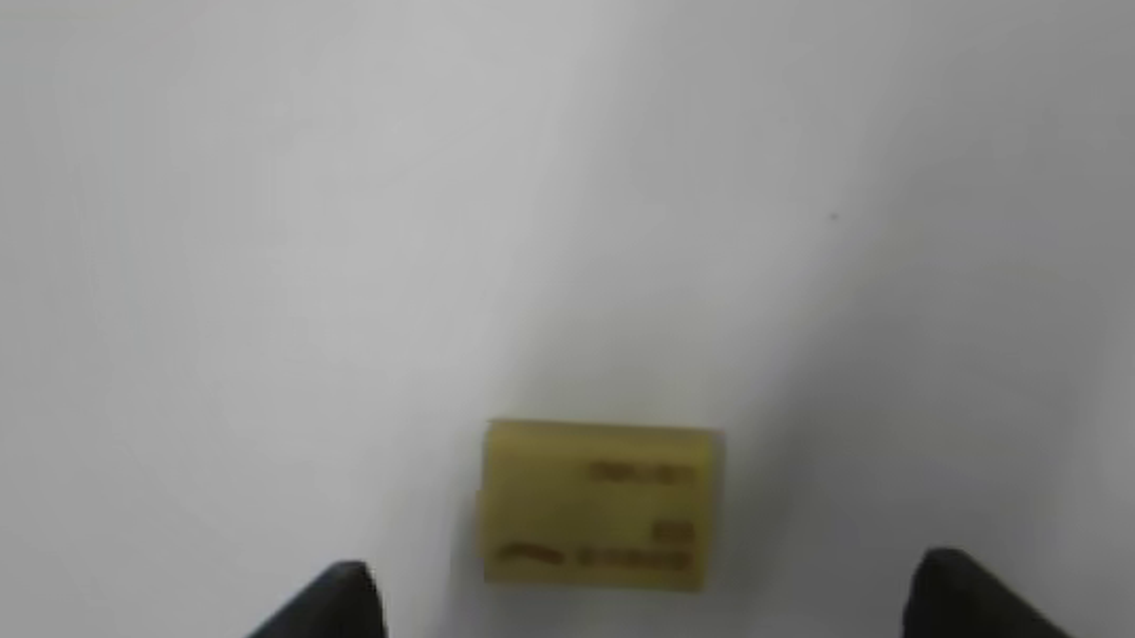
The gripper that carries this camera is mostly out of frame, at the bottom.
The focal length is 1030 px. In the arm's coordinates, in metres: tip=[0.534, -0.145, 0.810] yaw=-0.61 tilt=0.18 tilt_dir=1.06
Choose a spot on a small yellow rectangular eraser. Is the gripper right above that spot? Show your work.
Small yellow rectangular eraser: at (599, 503)
Going straight down, the gripper lands at: (647, 561)
Gap right in the picture ≈ -0.007 m
Gap up in the picture ≈ 0.008 m
Picture right, in the arm's axes = (cos(yaw), sin(yaw)) = (cos(-0.61), sin(-0.61)) = (0.820, -0.573)
Picture up, in the arm's axes = (-sin(yaw), cos(yaw)) = (0.573, 0.820)
Move = gap right · picture right + gap up · picture up = -0.007 · (0.820, -0.573) + 0.008 · (0.573, 0.820) = (-0.001, 0.011) m
Goal = tip + move = (0.534, -0.145) + (-0.001, 0.011) = (0.533, -0.134) m
Length of the move = √((-0.001)² + 0.011²) = 0.011 m
Lined up (within 0.02 m)? 0.011 < 0.02, so yes
